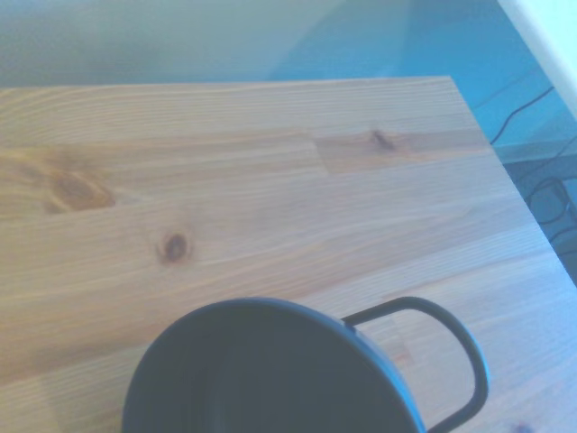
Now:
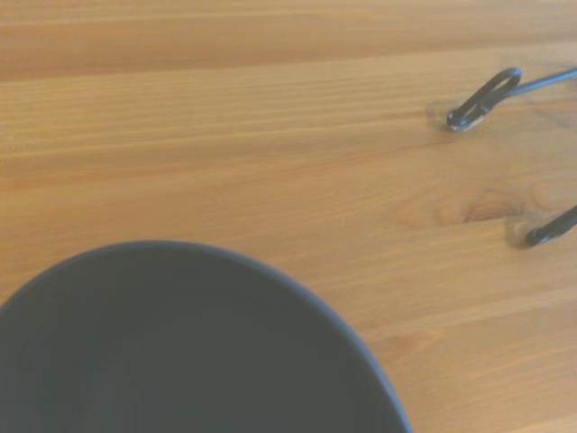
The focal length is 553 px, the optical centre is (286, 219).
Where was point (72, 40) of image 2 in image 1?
out of view
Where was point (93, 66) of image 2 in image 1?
out of view
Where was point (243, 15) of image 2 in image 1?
out of view
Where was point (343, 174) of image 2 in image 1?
out of view
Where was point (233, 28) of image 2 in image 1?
out of view
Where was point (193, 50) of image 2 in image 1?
out of view
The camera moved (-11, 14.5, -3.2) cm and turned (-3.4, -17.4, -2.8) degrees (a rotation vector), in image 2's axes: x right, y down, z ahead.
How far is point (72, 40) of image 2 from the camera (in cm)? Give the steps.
Same point in image 1: out of view, so can't triangulate
Estimated depth ≈ 27.7 cm
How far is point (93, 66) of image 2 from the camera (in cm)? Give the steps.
Same point in image 1: out of view, so can't triangulate
Estimated depth ≈ 27.3 cm
